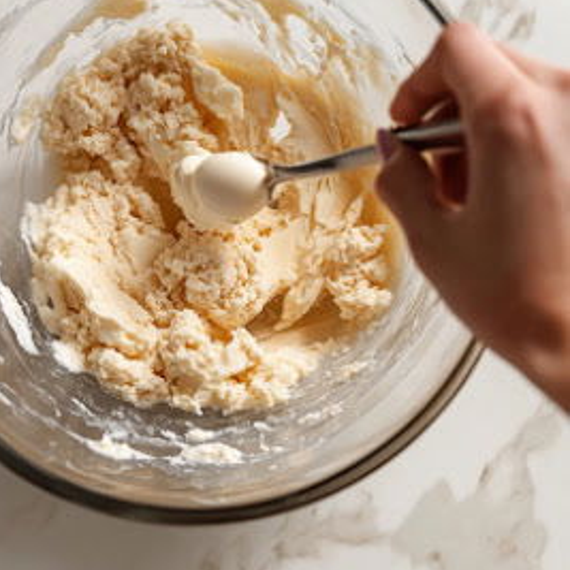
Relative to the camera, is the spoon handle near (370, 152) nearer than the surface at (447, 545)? yes
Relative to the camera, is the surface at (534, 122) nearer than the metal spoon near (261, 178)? yes
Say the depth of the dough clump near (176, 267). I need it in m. 0.731m
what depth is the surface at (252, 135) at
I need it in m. 0.751m
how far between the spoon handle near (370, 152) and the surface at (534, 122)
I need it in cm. 7.6cm
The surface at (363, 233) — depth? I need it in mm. 727mm
